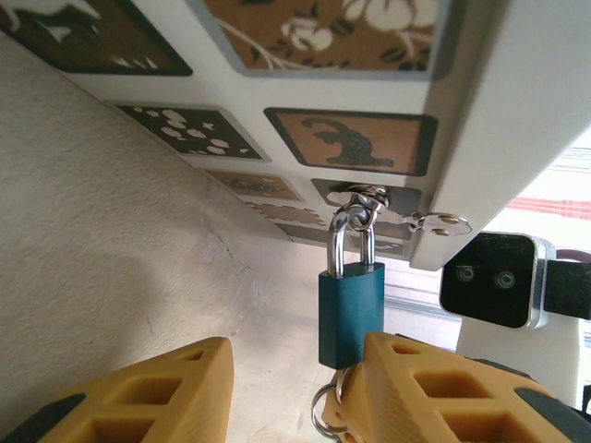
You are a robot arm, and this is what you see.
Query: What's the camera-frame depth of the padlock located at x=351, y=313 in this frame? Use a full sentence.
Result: The camera is separated from the padlock located at x=351, y=313 by 9.4 cm.
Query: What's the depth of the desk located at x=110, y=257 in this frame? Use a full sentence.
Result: The camera is separated from the desk located at x=110, y=257 by 8.5 cm.
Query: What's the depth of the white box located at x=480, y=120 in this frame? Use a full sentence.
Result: The camera is separated from the white box located at x=480, y=120 by 4.9 cm.
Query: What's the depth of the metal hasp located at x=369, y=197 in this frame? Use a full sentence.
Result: The camera is separated from the metal hasp located at x=369, y=197 by 8.9 cm.
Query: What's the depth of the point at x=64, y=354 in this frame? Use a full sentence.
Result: The camera is separated from the point at x=64, y=354 by 7.6 cm.
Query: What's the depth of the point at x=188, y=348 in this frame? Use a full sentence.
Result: The camera is separated from the point at x=188, y=348 by 8.3 cm.
